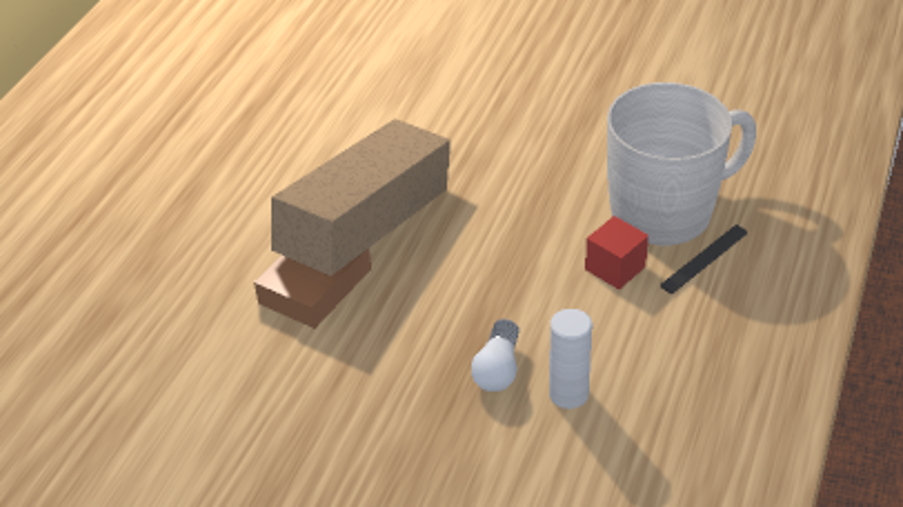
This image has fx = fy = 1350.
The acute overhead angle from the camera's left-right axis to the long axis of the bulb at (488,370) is 75°.
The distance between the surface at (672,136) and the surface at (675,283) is 115 mm.
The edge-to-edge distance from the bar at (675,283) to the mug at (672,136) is 13 mm.
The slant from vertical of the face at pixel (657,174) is 2°.
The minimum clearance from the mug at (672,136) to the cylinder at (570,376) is 127 mm.
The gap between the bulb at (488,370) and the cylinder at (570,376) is 20 mm.
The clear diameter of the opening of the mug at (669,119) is 77 mm.
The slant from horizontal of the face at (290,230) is 78°.
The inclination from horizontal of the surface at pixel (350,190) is 12°.
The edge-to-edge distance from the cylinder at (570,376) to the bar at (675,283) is 97 mm.
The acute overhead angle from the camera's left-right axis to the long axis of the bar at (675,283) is 44°.
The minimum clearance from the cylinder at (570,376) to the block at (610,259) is 84 mm.
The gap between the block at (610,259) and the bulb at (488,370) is 79 mm.
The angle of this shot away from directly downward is 47°.
